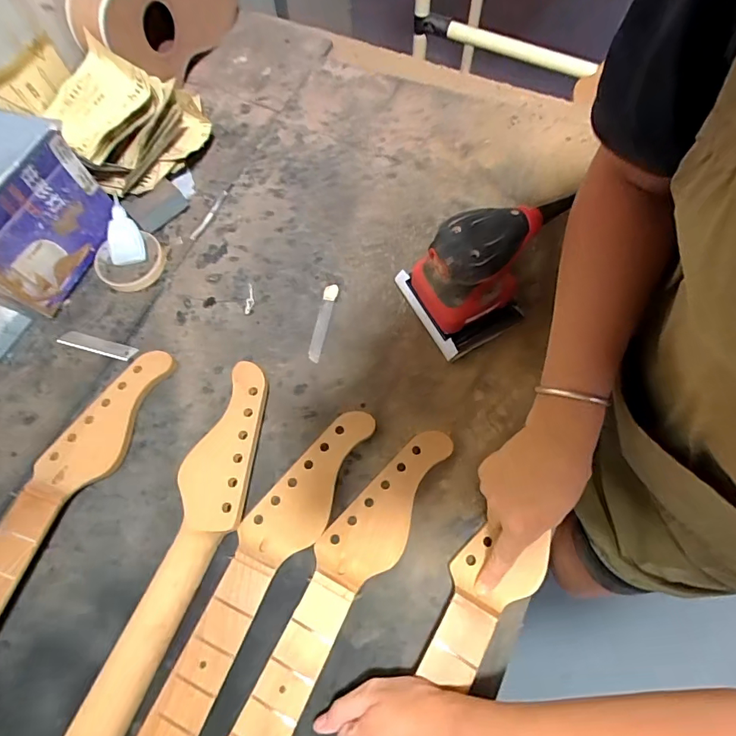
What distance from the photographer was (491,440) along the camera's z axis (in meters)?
0.484

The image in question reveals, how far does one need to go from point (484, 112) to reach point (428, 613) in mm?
664

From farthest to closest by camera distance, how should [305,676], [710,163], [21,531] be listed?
[21,531], [305,676], [710,163]

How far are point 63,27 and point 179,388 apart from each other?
0.466 metres

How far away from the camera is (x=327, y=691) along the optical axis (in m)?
0.406

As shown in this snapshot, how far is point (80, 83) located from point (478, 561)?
2.393ft

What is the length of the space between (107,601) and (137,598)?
0.093ft

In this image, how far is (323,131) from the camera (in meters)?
0.644

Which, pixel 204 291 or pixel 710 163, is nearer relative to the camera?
pixel 710 163

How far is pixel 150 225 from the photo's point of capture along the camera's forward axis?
1.898ft

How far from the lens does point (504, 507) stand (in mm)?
373

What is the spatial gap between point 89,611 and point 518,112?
2.695 feet

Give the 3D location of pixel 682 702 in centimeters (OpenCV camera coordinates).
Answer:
(18.1, 19.2, 25.4)

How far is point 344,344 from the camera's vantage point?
0.529 m

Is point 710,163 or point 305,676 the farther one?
point 305,676

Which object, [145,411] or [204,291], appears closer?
[145,411]

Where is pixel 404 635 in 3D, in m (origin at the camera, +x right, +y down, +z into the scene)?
(0.034, 0.252, 0.418)

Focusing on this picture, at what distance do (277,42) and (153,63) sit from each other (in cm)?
18.8

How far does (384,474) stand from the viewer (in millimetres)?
466

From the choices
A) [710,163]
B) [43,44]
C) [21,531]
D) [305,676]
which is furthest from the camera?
[43,44]

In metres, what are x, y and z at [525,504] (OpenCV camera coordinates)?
(0.132, 0.114, 0.371)

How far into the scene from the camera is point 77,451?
47.1 centimetres

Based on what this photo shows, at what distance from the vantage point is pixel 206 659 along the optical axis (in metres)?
0.394
